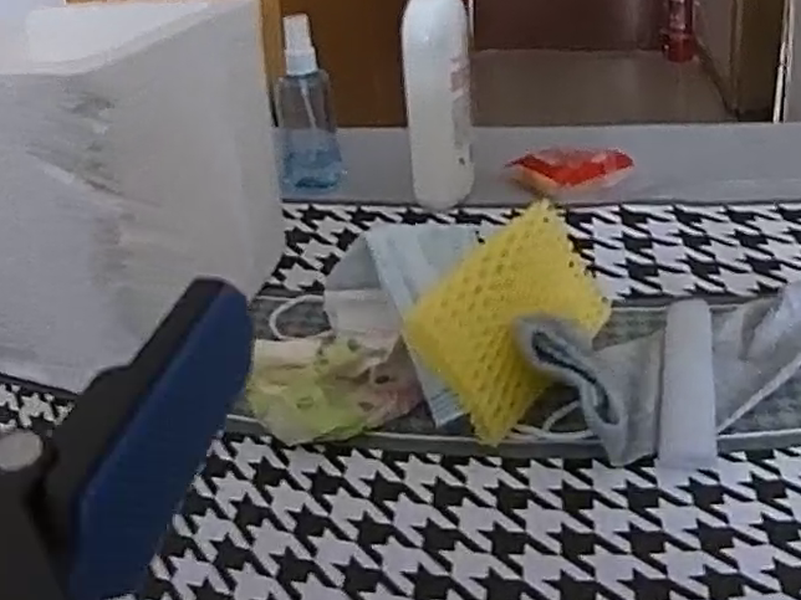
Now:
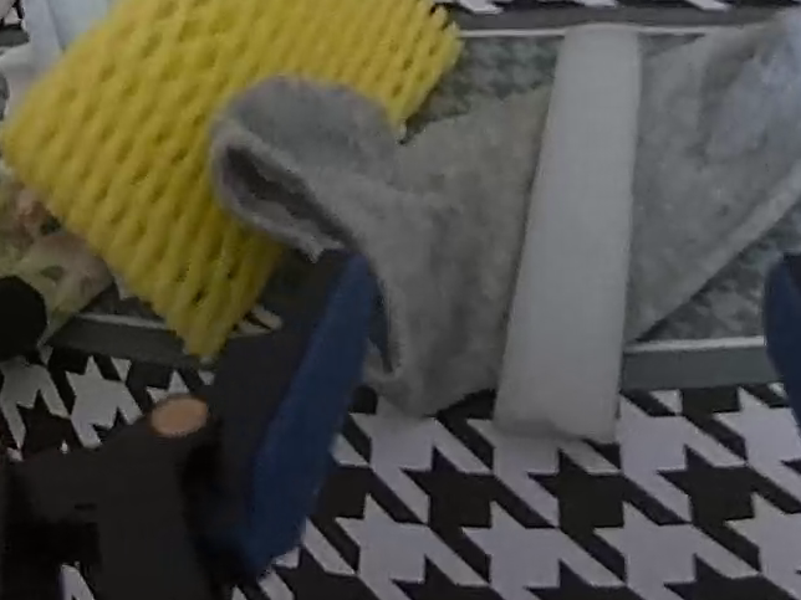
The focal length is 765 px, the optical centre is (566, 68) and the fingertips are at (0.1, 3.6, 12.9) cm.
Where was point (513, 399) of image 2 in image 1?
[666, 456]
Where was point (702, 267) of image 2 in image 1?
[749, 402]
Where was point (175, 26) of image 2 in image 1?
[487, 283]
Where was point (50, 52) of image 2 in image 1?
[400, 292]
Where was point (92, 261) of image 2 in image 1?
[413, 405]
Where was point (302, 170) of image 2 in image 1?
[567, 347]
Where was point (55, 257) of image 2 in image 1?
[369, 397]
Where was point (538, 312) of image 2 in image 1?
[674, 420]
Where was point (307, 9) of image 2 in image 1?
[544, 283]
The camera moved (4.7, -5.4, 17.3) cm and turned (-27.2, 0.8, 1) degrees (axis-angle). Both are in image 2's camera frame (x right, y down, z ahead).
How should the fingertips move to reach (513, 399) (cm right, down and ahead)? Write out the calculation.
Match in image 1: (666, 456)
Lens distortion: too large to triangulate
Depth by eye: about 13.4 cm
Right of the camera: about -1.0 cm
Down from the camera: about 6.2 cm
Offset = (right, down, depth) - fingertips = (-1.0, 6.2, 13.4) - (0.1, 3.6, 12.9) = (-1.1, 2.6, 0.5) cm
Between the fingers? no
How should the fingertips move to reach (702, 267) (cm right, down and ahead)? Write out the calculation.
Match in image 1: (749, 402)
Lens distortion: too large to triangulate
Depth by eye: about 15.8 cm
Right of the camera: about 2.9 cm
Down from the camera: about 4.3 cm
Offset = (right, down, depth) - fingertips = (2.9, 4.3, 15.8) - (0.1, 3.6, 12.9) = (2.8, 0.7, 2.9) cm
Between the fingers? no
